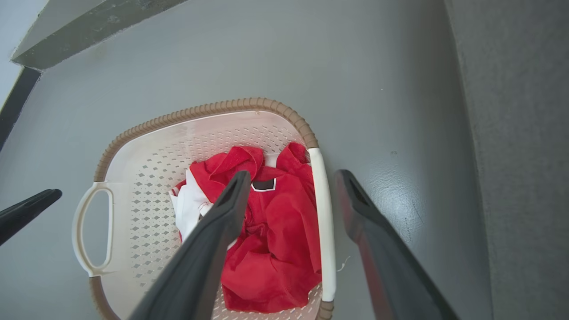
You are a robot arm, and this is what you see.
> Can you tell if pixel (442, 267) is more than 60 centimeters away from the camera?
no
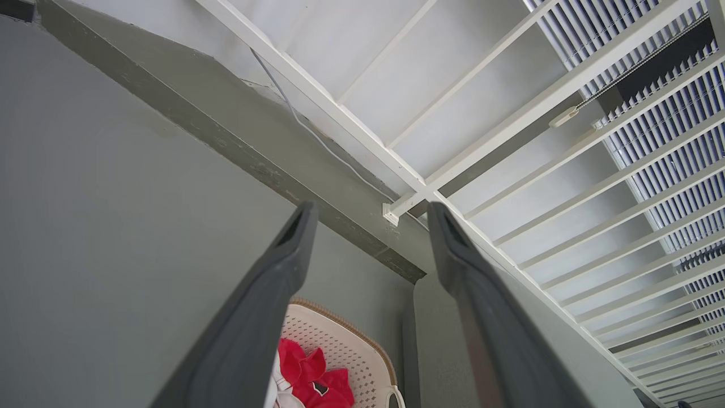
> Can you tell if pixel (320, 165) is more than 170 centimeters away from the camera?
no
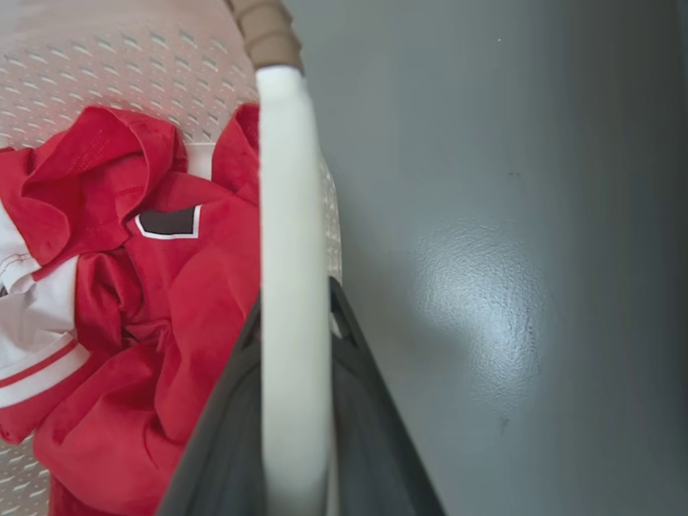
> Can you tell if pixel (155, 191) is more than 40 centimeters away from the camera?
no
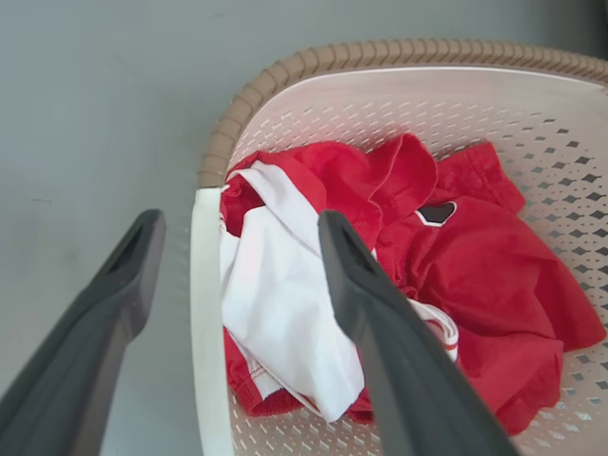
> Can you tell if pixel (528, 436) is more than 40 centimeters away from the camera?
no
